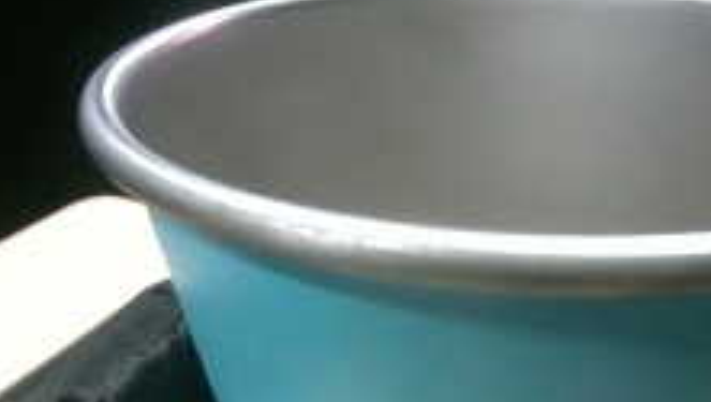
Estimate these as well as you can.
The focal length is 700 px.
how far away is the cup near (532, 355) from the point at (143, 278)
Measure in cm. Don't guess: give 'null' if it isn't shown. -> ~42.0 cm
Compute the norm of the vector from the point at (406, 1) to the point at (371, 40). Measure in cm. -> ~0.8 cm
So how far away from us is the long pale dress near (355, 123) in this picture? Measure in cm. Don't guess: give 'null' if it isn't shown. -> null
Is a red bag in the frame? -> nope
